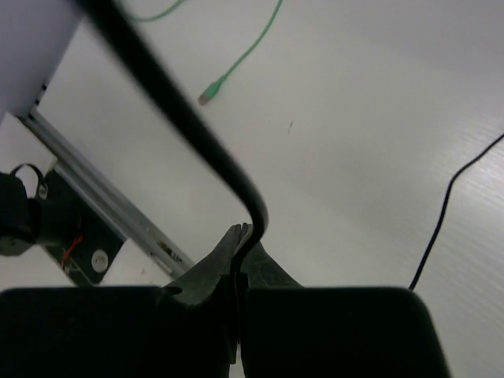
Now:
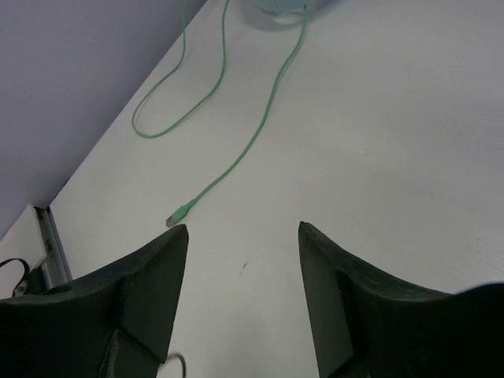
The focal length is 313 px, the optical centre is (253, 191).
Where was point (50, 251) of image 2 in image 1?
[56, 155]
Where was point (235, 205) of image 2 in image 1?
[270, 75]
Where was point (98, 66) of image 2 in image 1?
out of view
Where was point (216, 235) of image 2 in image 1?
[256, 104]
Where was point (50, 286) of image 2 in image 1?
[74, 183]
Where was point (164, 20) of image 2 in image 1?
out of view
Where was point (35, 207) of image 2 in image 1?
[15, 115]
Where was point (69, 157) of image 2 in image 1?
[40, 55]
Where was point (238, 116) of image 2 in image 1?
out of view
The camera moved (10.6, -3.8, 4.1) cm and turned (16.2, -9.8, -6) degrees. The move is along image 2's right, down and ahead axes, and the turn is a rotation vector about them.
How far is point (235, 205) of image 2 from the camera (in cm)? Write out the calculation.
In image 1: (270, 75)
Lens distortion: small
Corrected for the turn = (270, 75) rotated by (-16.2, 9.8, 6) degrees = (330, 172)
Parallax in x = 330 − 235 = 95 px
Pixels from centre = 330 − 253 = 77 px
Depth = (focal length × move right − pixels from centre × move ahead) / parallax = (313 × 10.6 − 77 × 4.1) / 95 = (3317.8 − 315.7) / 95 = 3002.1 / 95 = 31.6 cm
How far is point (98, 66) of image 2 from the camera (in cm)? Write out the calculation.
In image 1: out of view, so can't triangulate
Depth ≈ 57.6 cm
